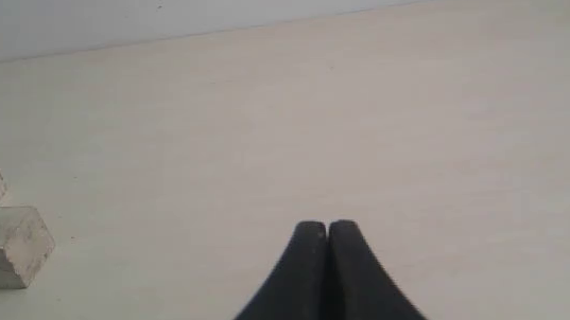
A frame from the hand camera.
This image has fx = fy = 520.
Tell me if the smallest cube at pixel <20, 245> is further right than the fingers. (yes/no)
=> no
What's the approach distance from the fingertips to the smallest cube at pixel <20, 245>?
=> 18.8 cm
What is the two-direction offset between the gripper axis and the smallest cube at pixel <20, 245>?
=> left by 19.1 cm / down by 12.4 cm
